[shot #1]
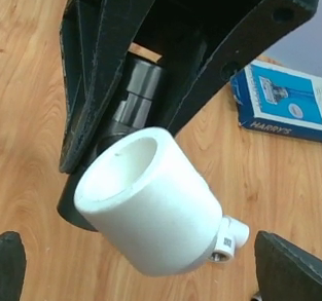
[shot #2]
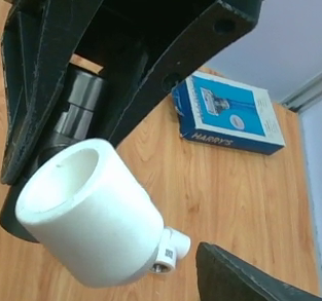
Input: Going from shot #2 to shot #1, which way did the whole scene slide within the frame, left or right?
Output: Right.
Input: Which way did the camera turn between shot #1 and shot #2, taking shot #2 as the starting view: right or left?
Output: Left.
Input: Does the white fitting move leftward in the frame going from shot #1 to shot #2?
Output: Yes.
